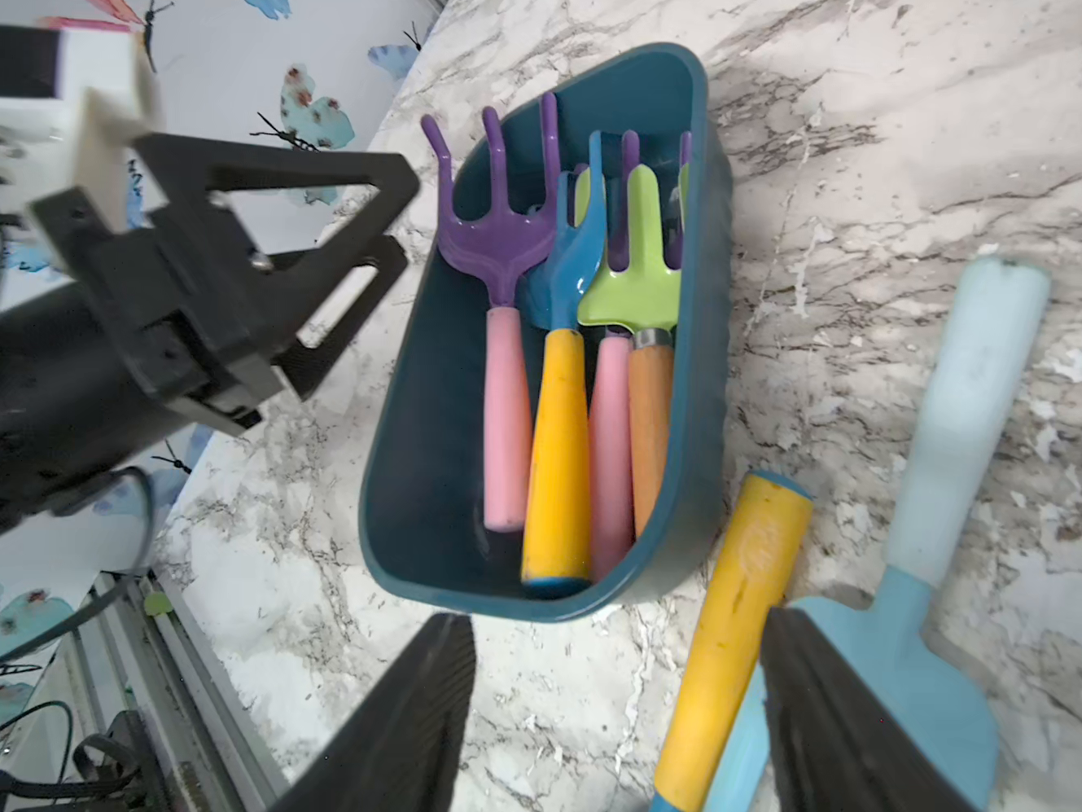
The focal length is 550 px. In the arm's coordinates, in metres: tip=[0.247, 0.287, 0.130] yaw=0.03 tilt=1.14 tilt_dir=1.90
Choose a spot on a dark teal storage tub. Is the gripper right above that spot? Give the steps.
Dark teal storage tub: pixel (430, 551)
Going straight down, the gripper lands at: (803, 687)
Error right in the picture: about -0.151 m
Error up in the picture: about 0.052 m
Picture right, in the arm's axes = (cos(yaw), sin(yaw)) = (cos(0.03), sin(0.03)) = (1.000, 0.030)
Picture up, in the arm's axes = (-sin(yaw), cos(yaw)) = (-0.030, 1.000)
Move = error right * picture right + error up * picture up = -0.151 * (1.000, 0.030) + 0.052 * (-0.030, 1.000) = (-0.153, 0.047) m
Target = tip + move = (0.247, 0.287) + (-0.153, 0.047) = (0.094, 0.334) m
Distance to move = sqrt((-0.153)^2 + 0.047^2) = 0.160 m
Lined up (within 0.02 m)? 0.160 >= 0.02, so no
